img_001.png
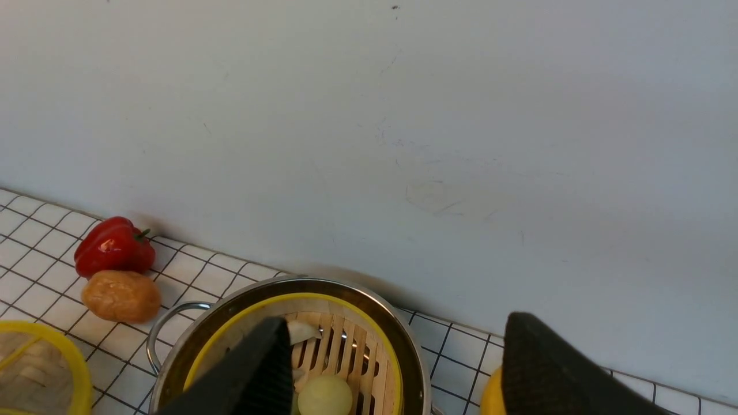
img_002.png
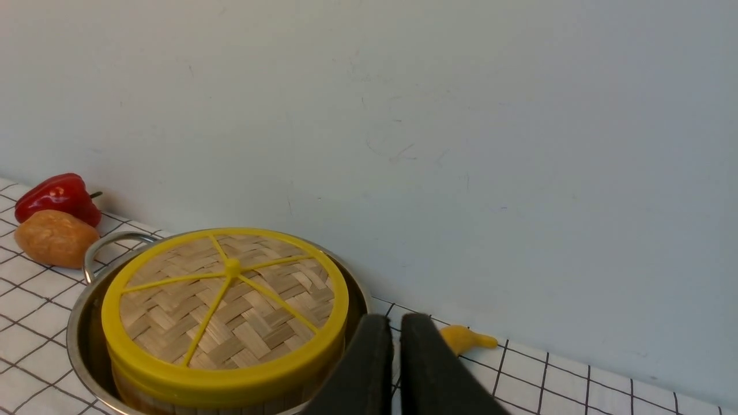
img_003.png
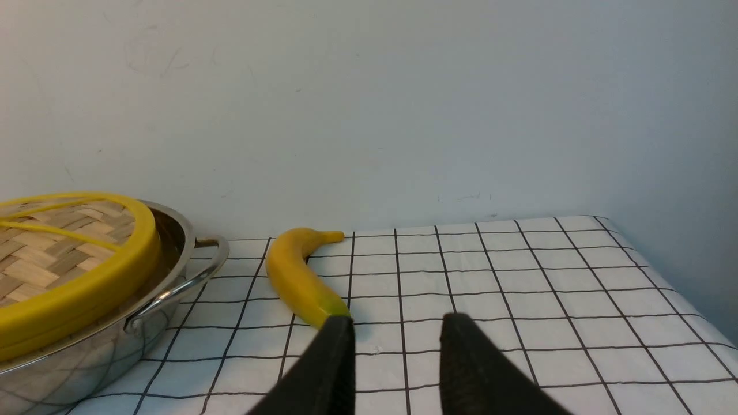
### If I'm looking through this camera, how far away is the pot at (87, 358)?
35.7 cm

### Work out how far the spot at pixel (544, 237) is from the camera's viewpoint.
59.1 cm

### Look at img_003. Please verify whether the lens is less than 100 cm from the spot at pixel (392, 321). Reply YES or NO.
YES

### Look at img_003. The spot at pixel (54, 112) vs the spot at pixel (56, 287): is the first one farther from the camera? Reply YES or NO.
YES

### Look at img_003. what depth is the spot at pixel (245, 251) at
58.0 cm

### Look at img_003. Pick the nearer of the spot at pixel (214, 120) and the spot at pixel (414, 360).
the spot at pixel (414, 360)

